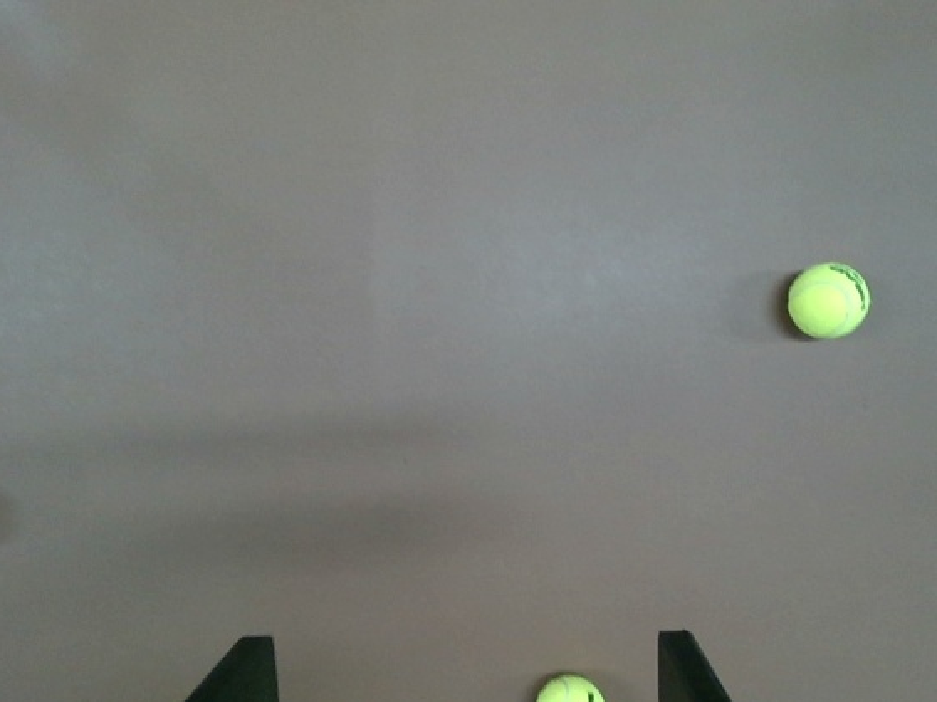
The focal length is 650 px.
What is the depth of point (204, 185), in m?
0.575
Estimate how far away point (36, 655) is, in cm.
61.9
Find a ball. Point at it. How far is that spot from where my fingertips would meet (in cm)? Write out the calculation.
Where the fingertips would meet: pixel (468, 642), depth ≈ 16.4 cm
Ball: pixel (830, 293), depth ≈ 55.3 cm
Forward = object depth − fingertip depth = 55.3 − 16.4 = 38.9 cm
Right of the fingertips ≈ 28.4 cm
Down from the fingertips ≈ -15.6 cm
Distance = √(forward² + right² + down²) = √(38.9² + 28.4² + (-15.6)²) = 50.6 cm
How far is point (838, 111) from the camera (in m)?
0.589
